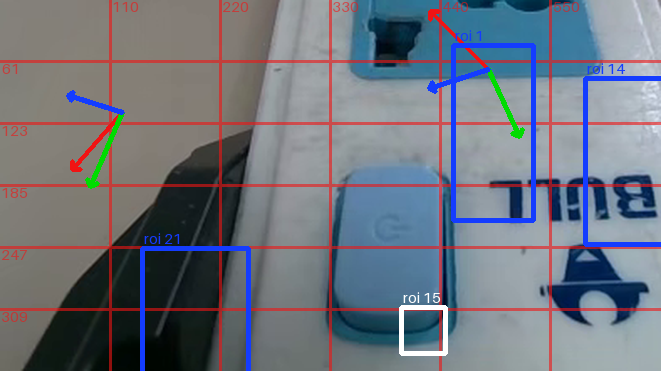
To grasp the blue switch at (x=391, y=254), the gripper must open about 12 mm.
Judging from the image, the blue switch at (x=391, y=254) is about 18 mm long.
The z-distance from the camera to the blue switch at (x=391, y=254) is 65 mm.
